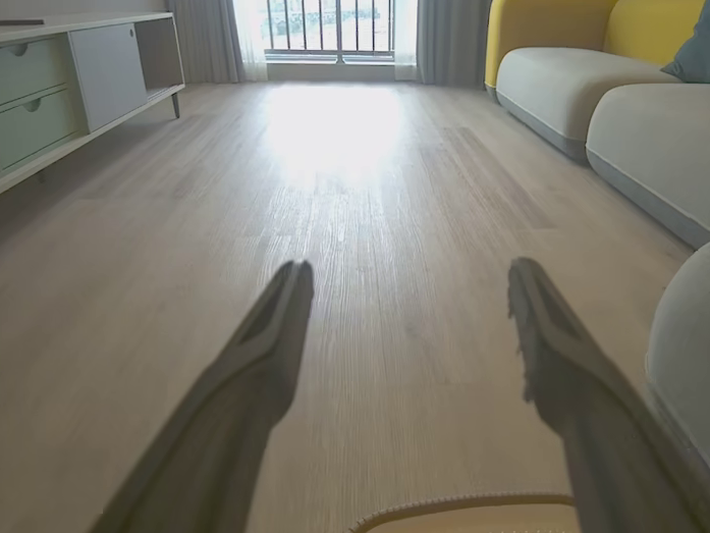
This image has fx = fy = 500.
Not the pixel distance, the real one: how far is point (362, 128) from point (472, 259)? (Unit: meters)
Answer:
1.33 m
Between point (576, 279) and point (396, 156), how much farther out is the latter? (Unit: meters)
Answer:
0.85 m
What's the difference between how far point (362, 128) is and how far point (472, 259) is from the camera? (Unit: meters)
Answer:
1.13 m
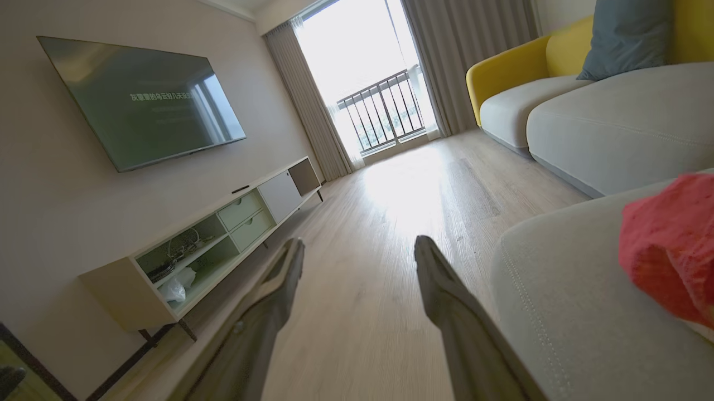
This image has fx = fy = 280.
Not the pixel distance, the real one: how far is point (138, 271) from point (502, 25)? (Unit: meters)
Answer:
3.85 m
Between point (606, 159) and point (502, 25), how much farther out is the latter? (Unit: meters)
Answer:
2.16 m
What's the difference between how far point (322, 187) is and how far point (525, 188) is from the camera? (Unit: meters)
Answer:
2.18 m
